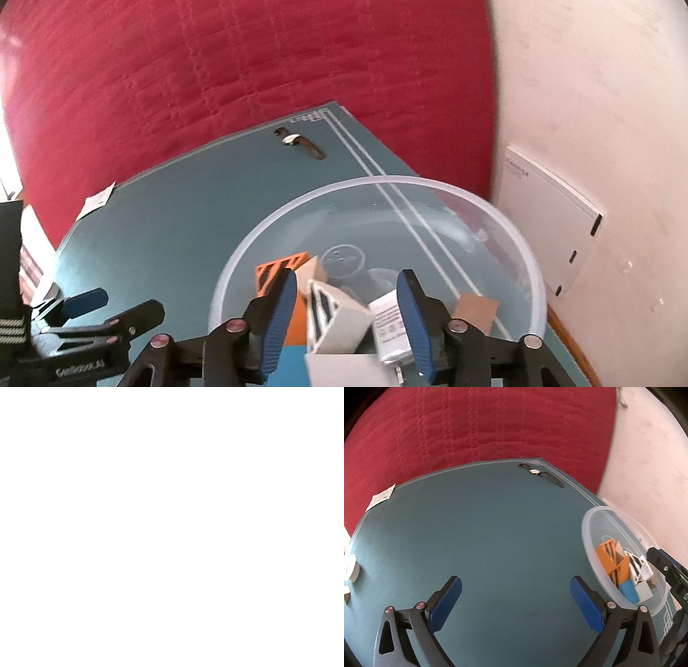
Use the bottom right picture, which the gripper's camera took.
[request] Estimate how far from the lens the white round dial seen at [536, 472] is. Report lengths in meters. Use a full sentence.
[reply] The white round dial seen at [536, 472] sits 0.361 meters from the camera.
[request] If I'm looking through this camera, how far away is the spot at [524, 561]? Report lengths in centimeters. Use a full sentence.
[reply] The range from the camera to the spot at [524, 561] is 17.1 centimeters.
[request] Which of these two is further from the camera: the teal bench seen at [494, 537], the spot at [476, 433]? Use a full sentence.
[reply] In this photo, of the teal bench seen at [494, 537] and the spot at [476, 433], the more distant one is the spot at [476, 433].
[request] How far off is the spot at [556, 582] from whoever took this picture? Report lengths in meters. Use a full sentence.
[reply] The spot at [556, 582] sits 0.153 meters from the camera.
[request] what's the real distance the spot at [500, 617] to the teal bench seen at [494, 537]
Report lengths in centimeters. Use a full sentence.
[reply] The distance from the spot at [500, 617] to the teal bench seen at [494, 537] is 11.3 centimeters.
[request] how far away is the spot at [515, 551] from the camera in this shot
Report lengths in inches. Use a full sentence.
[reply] The distance between the lens and the spot at [515, 551] is 7.1 inches.
